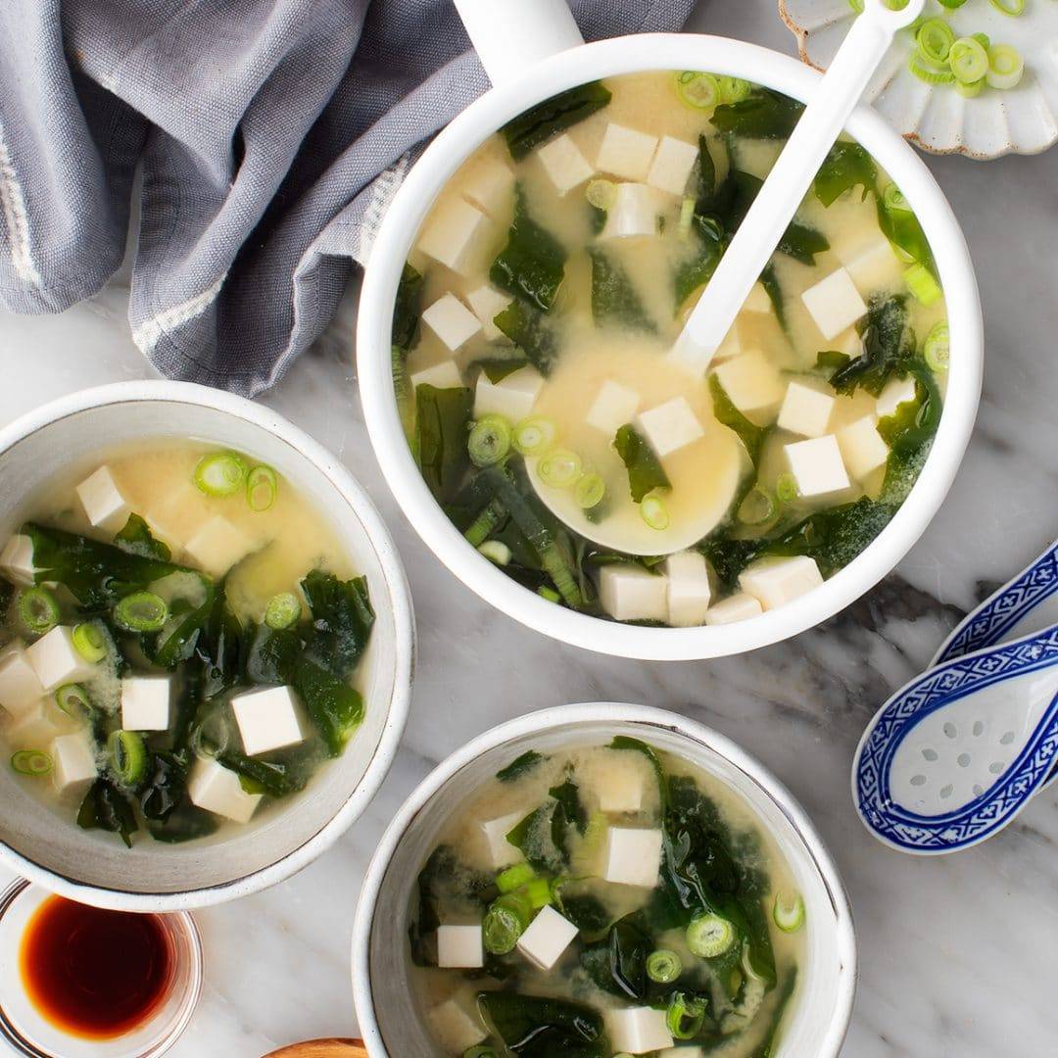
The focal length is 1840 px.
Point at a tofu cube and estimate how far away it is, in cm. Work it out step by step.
Pixel: (780, 580)
Edge pixels: (739, 586), (819, 572)
Apparent size = sqrt((819 - 739)^2 + (586 - 572)^2) = 81 px
Physical size ≈ 2.2 cm
Distance from the camera = focal length * physical size / apparent size = 1840 * 2.2 / 81 = 50.0 cm
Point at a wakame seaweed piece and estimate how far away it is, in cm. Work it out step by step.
Pixel: (92, 566)
Edge pixels: (33, 552), (198, 574)
Apparent size = sqrt((198 - 33)^2 + (574 - 552)^2) = 166 px
Physical size ≈ 5.4 cm
Distance from the camera = focal length * physical size / apparent size = 1840 * 5.4 / 166 = 59.9 cm
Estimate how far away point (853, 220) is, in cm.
50.7
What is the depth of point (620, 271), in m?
0.52
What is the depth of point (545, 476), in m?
0.51
